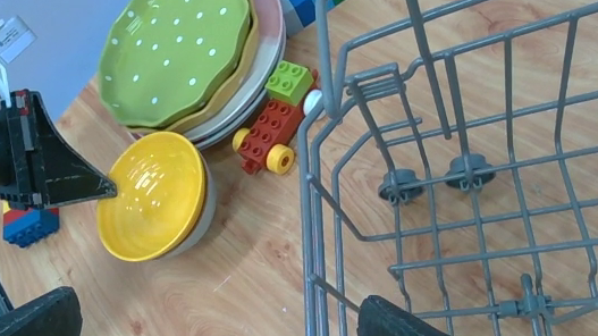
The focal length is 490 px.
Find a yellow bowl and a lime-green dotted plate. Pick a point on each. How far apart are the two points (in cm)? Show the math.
Yellow bowl: pixel (150, 216), depth ≈ 48.1 cm
Lime-green dotted plate: pixel (179, 31), depth ≈ 51.6 cm
Offset in the image plane ≈ 20.0 cm
Depth offset = 51.6 − 48.1 = 3.5 cm
Straight-line distance = √(offset in the image plane² + depth offset²) = √(20.0² + 3.5²) = 20.3 cm
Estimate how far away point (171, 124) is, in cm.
48.2
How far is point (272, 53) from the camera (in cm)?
46.8
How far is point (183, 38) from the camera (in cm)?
51.0
